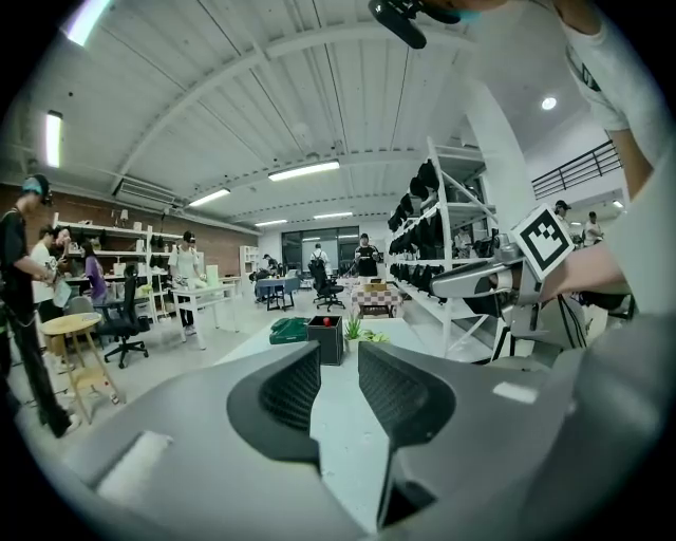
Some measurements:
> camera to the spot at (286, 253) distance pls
about 4.49m
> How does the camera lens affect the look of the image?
The wide fisheye lens bends straight lines and leaves the corners dark.
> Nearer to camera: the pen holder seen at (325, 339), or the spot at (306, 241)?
the pen holder seen at (325, 339)
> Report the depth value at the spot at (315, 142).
about 2.00m
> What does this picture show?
It shows a gripper's two dark jaws over a pale table in a large, busy workroom, with people, desks, chairs and shelves around it.
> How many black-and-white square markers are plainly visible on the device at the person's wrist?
There is one black-and-white square marker.
